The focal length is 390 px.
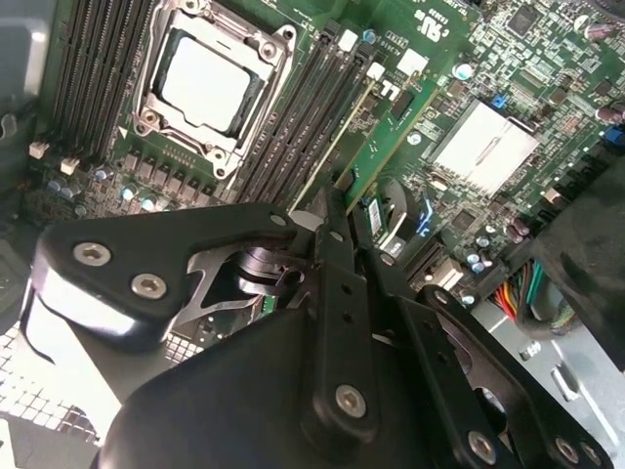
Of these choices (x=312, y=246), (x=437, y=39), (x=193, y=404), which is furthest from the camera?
(x=437, y=39)

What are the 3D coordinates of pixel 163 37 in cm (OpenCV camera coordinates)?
(-8.2, -10.8, 21.3)

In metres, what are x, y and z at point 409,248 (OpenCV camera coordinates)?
(0.069, 0.012, 0.271)

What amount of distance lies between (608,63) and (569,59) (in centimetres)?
2.1

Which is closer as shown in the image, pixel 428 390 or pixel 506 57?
pixel 428 390

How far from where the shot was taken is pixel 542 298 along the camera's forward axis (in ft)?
0.764

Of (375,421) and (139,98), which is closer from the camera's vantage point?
(375,421)

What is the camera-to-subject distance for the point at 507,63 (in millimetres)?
209

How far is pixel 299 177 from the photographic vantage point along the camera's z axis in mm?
250

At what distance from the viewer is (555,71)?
0.686 ft

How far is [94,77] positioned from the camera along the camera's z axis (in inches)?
9.05

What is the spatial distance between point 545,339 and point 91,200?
30.9 cm

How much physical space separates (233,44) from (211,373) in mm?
193

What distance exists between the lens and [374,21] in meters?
0.205

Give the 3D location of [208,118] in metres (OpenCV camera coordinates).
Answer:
(-0.061, -0.067, 0.231)

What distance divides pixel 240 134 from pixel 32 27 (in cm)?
12.4

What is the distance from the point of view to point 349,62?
21.1 cm

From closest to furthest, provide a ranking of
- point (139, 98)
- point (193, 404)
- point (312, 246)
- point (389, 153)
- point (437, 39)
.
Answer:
point (193, 404), point (312, 246), point (389, 153), point (437, 39), point (139, 98)

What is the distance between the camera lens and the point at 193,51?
21.2cm

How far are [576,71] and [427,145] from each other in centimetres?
8.6

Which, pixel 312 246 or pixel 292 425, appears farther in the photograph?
pixel 312 246

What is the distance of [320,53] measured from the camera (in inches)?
8.33

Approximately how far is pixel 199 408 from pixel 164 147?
0.220m
